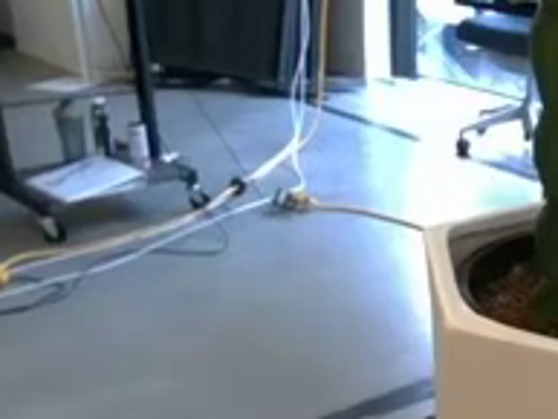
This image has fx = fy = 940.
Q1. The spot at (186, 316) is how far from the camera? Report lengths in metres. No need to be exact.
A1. 2.43

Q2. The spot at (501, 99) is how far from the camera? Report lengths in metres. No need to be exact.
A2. 3.99

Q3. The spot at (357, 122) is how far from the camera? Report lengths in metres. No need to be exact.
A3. 4.05

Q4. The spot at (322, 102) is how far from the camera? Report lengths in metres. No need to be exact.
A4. 4.19

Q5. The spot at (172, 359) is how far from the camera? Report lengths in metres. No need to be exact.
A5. 2.21

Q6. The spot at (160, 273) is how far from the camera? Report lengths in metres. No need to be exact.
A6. 2.70

